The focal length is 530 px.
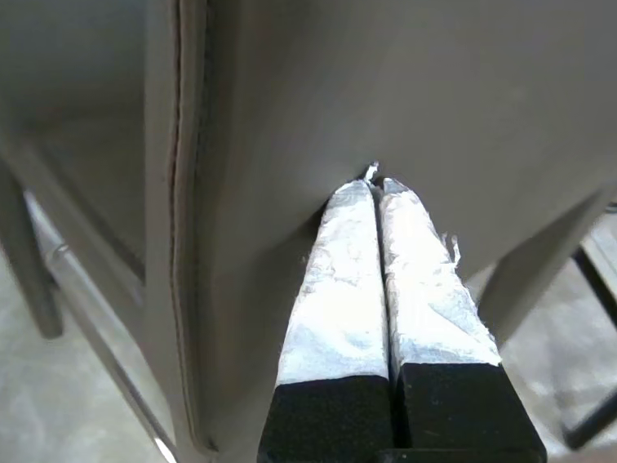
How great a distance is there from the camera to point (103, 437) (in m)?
0.702

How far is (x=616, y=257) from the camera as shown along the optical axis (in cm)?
108.7

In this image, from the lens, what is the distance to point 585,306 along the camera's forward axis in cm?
98.7

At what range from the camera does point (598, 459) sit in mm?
800

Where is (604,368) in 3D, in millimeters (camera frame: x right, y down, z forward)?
(513, 238, 905)

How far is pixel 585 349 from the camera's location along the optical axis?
3.028ft

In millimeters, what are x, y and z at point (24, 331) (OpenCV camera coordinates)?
(-407, 142, 769)

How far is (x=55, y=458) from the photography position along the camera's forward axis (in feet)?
2.215

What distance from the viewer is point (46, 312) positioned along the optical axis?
722mm

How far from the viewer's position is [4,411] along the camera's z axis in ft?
2.286

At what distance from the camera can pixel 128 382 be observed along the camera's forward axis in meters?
0.748
